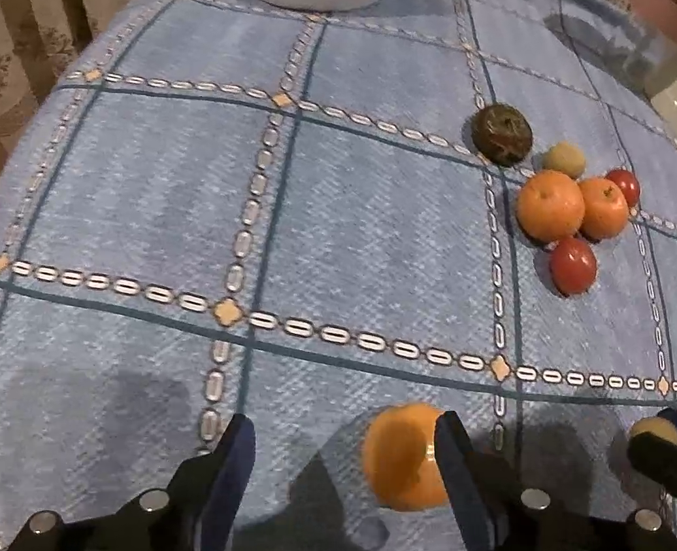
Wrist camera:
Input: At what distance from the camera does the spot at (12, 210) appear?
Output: 16.4cm
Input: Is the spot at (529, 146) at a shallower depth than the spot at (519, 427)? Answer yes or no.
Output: no
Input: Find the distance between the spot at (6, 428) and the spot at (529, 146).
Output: 32.2cm
